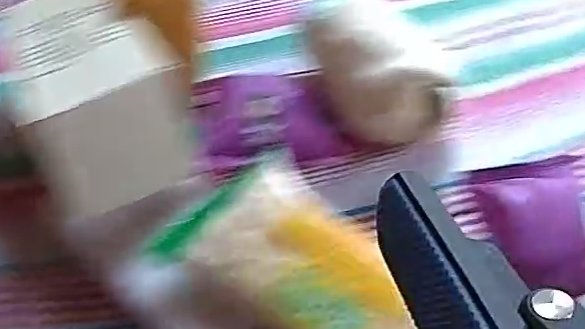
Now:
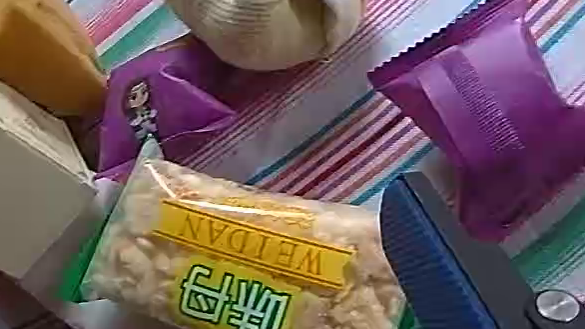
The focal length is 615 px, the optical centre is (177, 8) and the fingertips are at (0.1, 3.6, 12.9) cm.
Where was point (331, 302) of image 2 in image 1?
out of view
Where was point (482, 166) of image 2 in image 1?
[531, 266]
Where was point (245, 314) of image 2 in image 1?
[332, 322]
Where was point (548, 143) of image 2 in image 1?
[571, 269]
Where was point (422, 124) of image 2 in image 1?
[492, 223]
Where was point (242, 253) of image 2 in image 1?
[343, 271]
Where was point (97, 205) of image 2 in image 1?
[193, 185]
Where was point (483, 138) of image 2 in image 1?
[538, 247]
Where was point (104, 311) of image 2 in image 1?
[169, 281]
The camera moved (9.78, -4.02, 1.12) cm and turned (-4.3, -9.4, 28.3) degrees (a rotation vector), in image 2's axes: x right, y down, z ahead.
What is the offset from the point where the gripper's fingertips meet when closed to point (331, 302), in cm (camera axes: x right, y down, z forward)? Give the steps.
Same point in image 1: out of view, so can't triangulate
Estimated depth: about 15.3 cm
Right of the camera: about 4.3 cm
Down from the camera: about 8.2 cm
From the fingertips = (right, down, depth) - fingertips = (4.3, 8.2, 15.3) - (0.1, 3.6, 12.9) = (4.2, 4.6, 2.4) cm
If I closed now, would that point be between the fingertips? no
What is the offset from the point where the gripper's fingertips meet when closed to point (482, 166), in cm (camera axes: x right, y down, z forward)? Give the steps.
Same point in image 1: (531, 266)
Lens distortion: too large to triangulate
Estimated depth: about 14.6 cm
Right of the camera: about 8.2 cm
Down from the camera: about 4.2 cm
From the fingertips = (right, down, depth) - fingertips = (8.2, 4.2, 14.6) - (0.1, 3.6, 12.9) = (8.1, 0.6, 1.7) cm
If I closed now, would that point be between the fingertips? no
